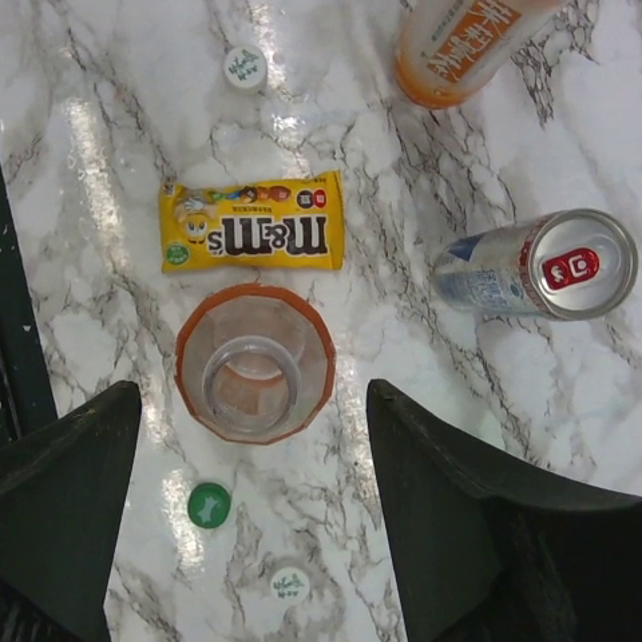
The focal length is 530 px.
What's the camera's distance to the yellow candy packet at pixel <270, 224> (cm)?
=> About 34.6 centimeters
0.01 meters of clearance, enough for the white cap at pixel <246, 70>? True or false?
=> False
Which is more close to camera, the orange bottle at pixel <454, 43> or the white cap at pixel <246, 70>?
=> The orange bottle
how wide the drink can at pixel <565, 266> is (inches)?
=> About 1.7 inches
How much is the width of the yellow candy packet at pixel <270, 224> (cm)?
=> About 5.4 centimeters
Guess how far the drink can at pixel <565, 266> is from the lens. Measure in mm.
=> About 238 millimeters
